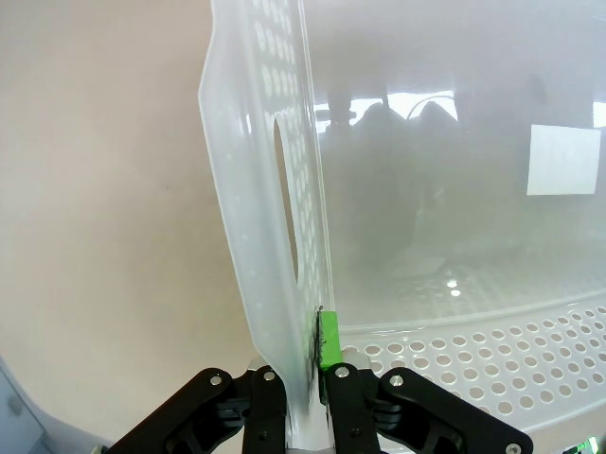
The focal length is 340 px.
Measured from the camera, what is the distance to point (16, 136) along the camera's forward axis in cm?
18.0

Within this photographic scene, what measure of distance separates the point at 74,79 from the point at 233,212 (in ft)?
0.546

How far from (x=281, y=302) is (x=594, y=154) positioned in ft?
0.598

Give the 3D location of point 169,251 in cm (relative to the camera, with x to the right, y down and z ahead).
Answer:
(-7.9, 1.1, 19.4)

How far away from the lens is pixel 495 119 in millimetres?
141

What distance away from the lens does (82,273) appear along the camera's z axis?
216 mm

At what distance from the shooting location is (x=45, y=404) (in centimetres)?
33.6

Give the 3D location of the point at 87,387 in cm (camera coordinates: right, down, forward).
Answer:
(-22.3, 16.1, 28.1)

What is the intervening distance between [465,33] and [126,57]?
17.2 cm

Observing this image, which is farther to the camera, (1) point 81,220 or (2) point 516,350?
(1) point 81,220

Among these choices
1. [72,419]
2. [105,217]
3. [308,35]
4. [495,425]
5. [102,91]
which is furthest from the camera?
[72,419]

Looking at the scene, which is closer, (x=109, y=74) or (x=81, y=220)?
(x=109, y=74)

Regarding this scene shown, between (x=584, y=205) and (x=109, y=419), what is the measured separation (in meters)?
0.466

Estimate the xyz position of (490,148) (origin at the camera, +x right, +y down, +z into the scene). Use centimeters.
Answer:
(9.2, -4.1, 14.7)

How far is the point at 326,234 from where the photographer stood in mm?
175

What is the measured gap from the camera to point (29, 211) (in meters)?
0.204

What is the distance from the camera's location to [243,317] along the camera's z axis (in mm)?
206

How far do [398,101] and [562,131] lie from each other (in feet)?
0.302

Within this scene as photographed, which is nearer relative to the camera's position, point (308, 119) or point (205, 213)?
point (308, 119)

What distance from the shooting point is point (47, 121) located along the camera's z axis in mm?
172

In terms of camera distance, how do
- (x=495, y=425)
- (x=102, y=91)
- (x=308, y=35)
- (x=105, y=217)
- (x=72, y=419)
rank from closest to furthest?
1. (x=495, y=425)
2. (x=308, y=35)
3. (x=102, y=91)
4. (x=105, y=217)
5. (x=72, y=419)

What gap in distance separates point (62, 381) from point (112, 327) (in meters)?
0.163

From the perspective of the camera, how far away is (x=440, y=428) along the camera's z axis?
73 millimetres
